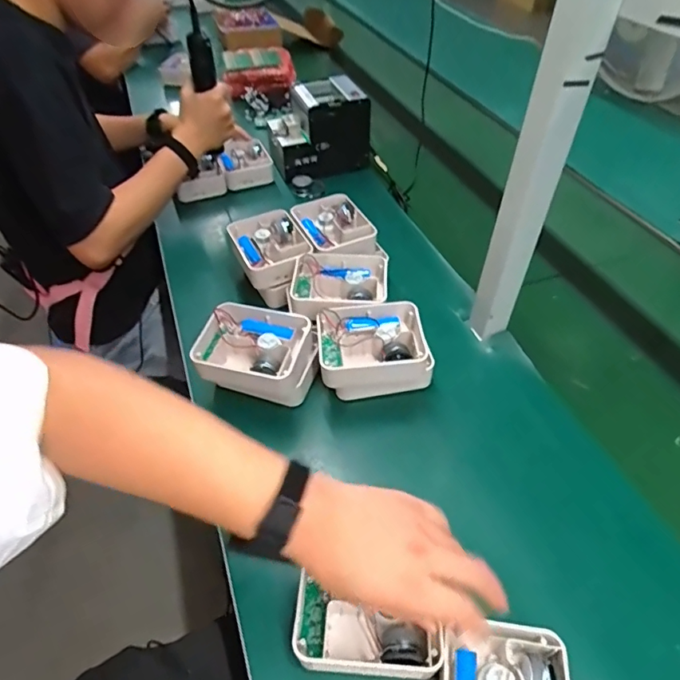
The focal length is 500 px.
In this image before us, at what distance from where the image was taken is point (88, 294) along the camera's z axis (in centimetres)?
95.4

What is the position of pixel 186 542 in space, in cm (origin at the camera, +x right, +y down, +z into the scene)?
(-33.6, 44.3, 109.9)

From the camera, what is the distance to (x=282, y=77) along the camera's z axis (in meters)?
1.29

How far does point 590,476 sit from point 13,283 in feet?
3.51

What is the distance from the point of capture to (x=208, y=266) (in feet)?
2.87

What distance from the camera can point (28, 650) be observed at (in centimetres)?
97.1

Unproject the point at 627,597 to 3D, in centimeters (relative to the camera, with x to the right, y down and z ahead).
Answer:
(28.6, 25.6, 49.8)

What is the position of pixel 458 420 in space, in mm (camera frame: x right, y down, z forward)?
(149, 101, 630)

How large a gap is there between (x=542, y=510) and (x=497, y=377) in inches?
6.85

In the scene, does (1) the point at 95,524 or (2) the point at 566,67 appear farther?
(1) the point at 95,524

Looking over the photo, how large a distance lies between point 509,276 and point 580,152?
903mm

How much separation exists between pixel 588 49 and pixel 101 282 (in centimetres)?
84.5

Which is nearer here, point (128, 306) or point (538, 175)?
point (538, 175)

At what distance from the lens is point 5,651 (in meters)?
0.95

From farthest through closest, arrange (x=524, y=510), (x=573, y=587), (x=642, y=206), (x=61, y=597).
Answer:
(x=642, y=206)
(x=61, y=597)
(x=524, y=510)
(x=573, y=587)

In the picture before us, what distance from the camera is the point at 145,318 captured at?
3.196 feet

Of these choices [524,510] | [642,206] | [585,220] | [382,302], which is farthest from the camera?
[642,206]

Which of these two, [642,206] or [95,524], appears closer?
[95,524]

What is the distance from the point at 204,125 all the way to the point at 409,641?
2.647 ft

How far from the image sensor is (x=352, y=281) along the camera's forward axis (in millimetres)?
686

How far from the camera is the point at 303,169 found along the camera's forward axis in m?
1.01

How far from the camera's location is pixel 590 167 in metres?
1.32

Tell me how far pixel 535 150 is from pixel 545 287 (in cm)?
32.5
